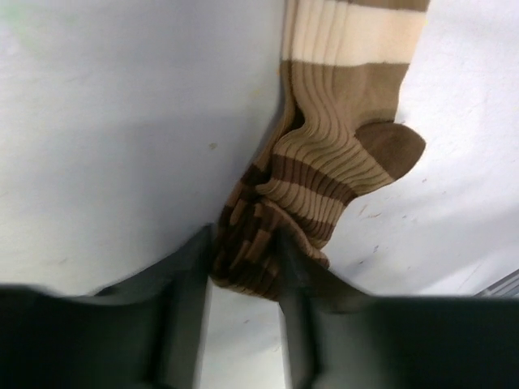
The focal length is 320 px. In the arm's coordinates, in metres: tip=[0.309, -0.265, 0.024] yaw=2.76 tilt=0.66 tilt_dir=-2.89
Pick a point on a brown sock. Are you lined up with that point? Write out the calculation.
Brown sock: at (352, 49)
Spot straight below the gripper: (245, 234)
Offset right in the image ≈ 0.053 m
Offset up in the image ≈ 0.078 m
Image right, in the arm's axes = (cos(yaw), sin(yaw)) = (cos(2.76), sin(2.76)) = (-0.928, 0.372)
Image up, in the arm's axes = (-sin(yaw), cos(yaw)) = (-0.372, -0.928)
Move = offset right × image right + offset up × image up = 0.053 × (-0.928, 0.372) + 0.078 × (-0.372, -0.928) = (-0.078, -0.053) m
Goal = tip + move = (0.309, -0.265) + (-0.078, -0.053) = (0.231, -0.318) m
Distance to move = √((-0.078)² + (-0.053)²) = 0.094 m
Lined up (within 0.02 m)? 0.094 ≥ 0.02, so no
